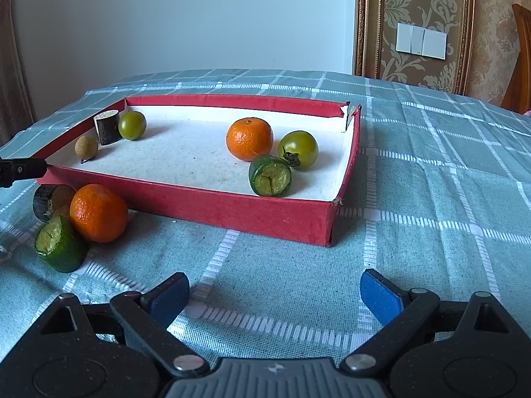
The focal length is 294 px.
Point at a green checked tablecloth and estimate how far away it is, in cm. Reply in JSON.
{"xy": [455, 220], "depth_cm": 19.6}
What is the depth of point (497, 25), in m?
0.652
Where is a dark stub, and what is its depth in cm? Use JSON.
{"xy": [51, 198], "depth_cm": 17.7}
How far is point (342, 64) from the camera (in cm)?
81.3
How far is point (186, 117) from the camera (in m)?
0.349
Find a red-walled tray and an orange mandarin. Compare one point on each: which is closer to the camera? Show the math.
Red-walled tray: at (239, 216), depth ≈ 18.1 cm
Orange mandarin: at (250, 139), depth ≈ 24.5 cm
Depths: 18.1 < 24.5
Closer to the camera: red-walled tray
